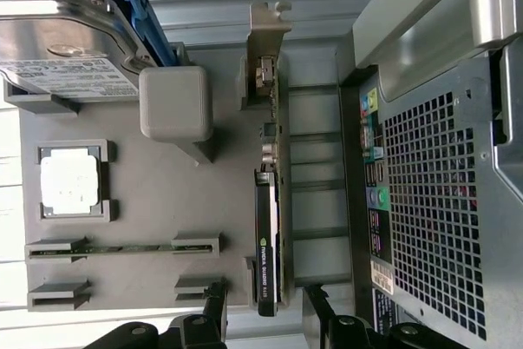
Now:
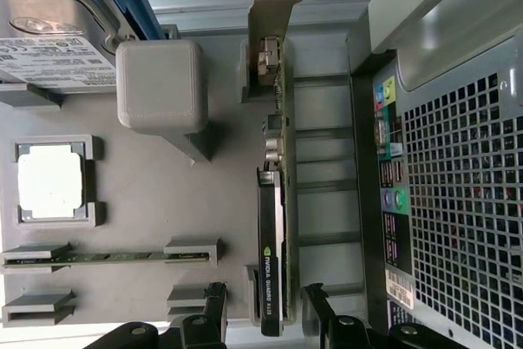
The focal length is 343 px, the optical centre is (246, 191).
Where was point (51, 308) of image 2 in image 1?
[71, 295]
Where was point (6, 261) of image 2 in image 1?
[31, 253]
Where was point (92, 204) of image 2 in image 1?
[107, 201]
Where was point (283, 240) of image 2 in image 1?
[277, 231]
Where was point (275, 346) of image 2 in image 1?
[271, 331]
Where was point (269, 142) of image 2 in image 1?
[265, 147]
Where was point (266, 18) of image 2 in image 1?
[262, 43]
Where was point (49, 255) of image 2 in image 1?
[68, 247]
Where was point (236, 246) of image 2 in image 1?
[236, 240]
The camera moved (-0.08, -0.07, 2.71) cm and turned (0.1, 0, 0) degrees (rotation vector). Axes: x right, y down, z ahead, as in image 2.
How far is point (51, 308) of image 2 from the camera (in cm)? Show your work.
In image 1: (71, 295)
Lens distortion: small
Without the rotation = (71, 295) rotated by (-0.1, 0, 0) degrees = (71, 296)
Parallax in x = 71 − 51 = 20 px
Pixels from centre = 71 − 246 = -175 px
Depth = (focal length × move right − pixels from centre × move ahead) / parallax = (343 × (-0.08) − (-175) × 2.71) / 20 = (-27.44 − (-474.25)) / 20 = 446.81 / 20 = 22.3 cm
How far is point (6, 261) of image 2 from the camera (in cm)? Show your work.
In image 1: (31, 253)
Lens distortion: small
Without the rotation = (31, 253) rotated by (-0.1, 0, 0) degrees = (31, 254)
Parallax in x = 31 − 6 = 25 px
Pixels from centre = 31 − 246 = -215 px
Depth = (focal length × move right − pixels from centre × move ahead) / parallax = (343 × (-0.08) − (-215) × 2.71) / 25 = (-27.44 − (-582.65)) / 25 = 555.21 / 25 = 22.2 cm
